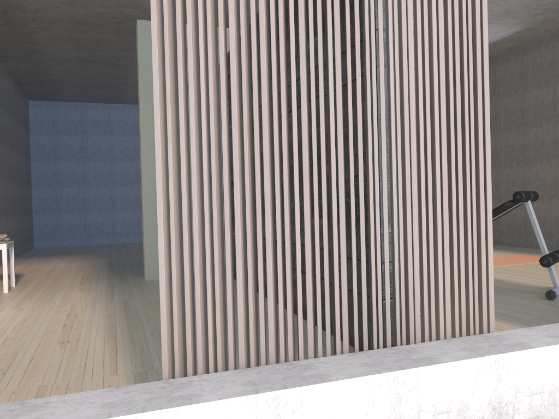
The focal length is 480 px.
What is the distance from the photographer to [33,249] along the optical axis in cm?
887

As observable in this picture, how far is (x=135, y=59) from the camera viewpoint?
22.0 ft

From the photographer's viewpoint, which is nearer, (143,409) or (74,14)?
(143,409)

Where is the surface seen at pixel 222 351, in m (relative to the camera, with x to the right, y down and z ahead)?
(-0.16, 0.40, 1.35)

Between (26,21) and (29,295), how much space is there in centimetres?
309

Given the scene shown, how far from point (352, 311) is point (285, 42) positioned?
140cm

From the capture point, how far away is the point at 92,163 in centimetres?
943

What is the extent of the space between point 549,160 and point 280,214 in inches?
236

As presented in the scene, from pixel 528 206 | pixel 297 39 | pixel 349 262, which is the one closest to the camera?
pixel 349 262

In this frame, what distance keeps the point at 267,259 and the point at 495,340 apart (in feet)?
2.53

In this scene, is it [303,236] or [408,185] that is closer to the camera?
[408,185]

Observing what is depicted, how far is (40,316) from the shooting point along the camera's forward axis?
323 centimetres

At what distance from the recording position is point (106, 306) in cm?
349

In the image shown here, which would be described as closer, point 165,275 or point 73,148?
point 165,275

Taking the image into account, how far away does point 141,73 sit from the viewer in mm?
4660

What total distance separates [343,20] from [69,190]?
8.21 metres

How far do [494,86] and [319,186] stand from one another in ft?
18.3

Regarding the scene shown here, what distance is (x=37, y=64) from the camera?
269 inches

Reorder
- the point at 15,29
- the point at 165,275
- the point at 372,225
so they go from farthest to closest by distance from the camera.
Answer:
the point at 15,29
the point at 372,225
the point at 165,275

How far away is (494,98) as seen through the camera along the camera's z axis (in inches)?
280

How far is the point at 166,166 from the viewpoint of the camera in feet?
4.27

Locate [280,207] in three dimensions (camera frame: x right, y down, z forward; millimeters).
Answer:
(2, -7, 1390)

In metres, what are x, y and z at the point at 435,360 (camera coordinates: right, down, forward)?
(0.43, 0.42, 1.35)
